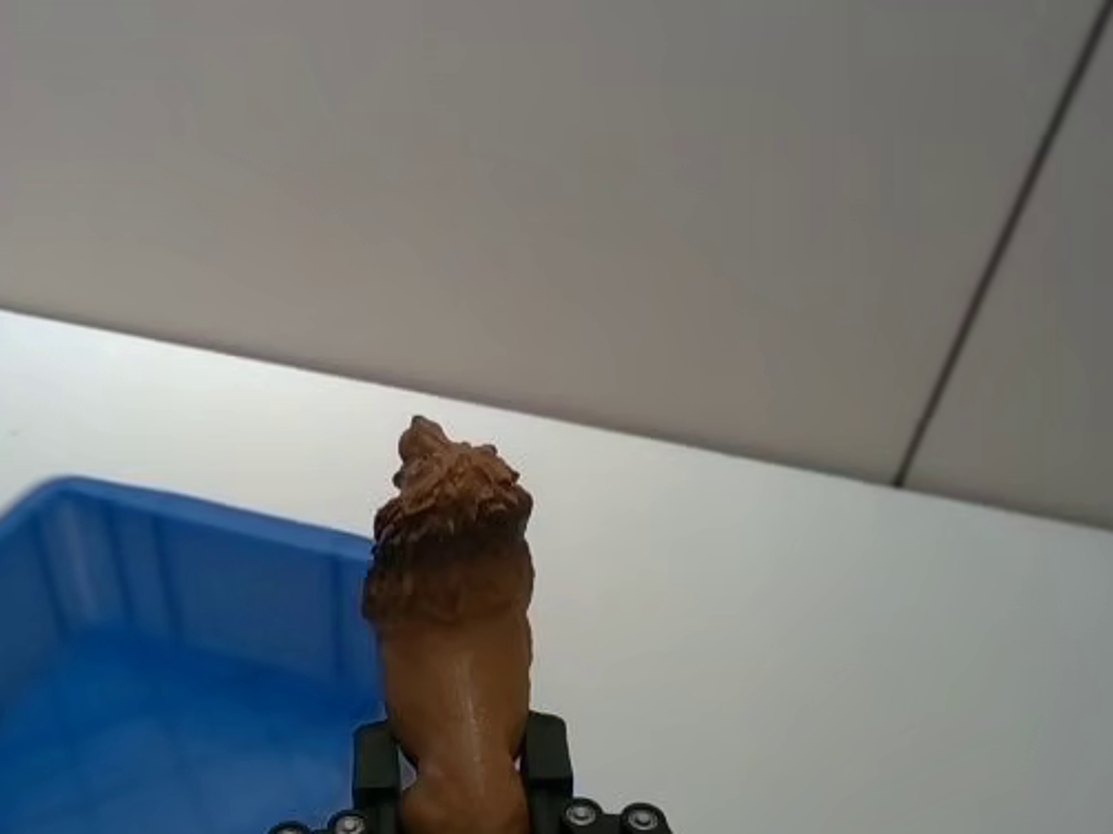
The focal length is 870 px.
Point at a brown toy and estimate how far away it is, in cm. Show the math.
Location: (450, 574)
Edge pixels: (384, 671), (528, 673)
Size in the image = √((528 − 384)² + (673 − 671)²) = 144 px
Actual size ≈ 2.8 cm
Distance from the camera = focal length × actual size ÷ size in the image = 870 × 2.8 ÷ 144 = 16.9 cm
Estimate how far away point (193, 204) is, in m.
0.538
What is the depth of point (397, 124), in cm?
47.6
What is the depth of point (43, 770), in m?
0.313
